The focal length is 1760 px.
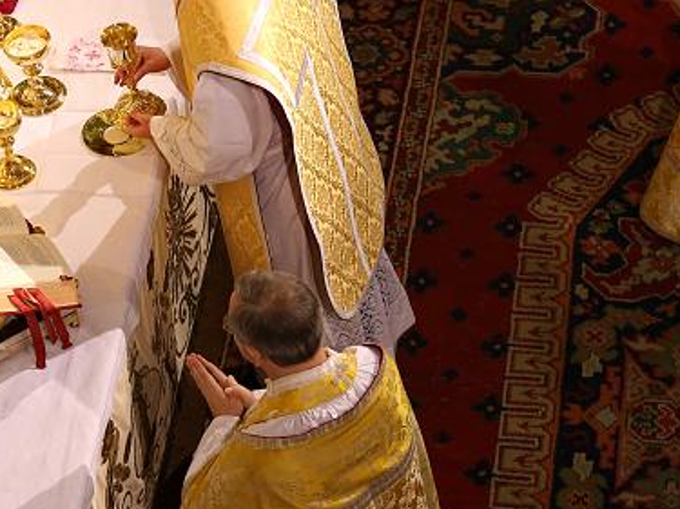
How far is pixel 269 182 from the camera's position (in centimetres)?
443

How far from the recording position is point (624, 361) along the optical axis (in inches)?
210

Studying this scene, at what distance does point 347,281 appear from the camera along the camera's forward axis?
15.4 feet

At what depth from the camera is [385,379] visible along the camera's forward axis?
3796 millimetres

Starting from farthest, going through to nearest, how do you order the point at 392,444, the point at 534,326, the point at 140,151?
the point at 534,326 → the point at 140,151 → the point at 392,444

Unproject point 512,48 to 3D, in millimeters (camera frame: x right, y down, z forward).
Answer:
(625, -750, 6404)

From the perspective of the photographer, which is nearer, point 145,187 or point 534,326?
point 145,187

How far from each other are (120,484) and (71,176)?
2.71 ft

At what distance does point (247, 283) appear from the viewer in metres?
3.74

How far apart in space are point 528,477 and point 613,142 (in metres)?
1.49

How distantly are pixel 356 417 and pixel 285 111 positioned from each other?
88cm

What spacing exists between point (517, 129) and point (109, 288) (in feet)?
7.25

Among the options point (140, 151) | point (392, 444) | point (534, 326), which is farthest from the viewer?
point (534, 326)

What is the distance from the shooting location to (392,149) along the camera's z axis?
236 inches

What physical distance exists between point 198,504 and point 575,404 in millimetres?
1621

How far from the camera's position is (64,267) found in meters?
4.18

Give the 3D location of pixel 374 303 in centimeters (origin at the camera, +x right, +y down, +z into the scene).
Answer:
(10, 14, 499)

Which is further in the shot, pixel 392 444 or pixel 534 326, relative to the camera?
pixel 534 326

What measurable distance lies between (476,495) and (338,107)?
3.92 ft

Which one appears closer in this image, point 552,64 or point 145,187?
point 145,187

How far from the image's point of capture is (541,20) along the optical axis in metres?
6.51

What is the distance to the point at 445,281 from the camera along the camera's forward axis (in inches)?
219

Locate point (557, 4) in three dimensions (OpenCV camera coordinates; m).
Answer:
(0.81, -0.93, 6.58)
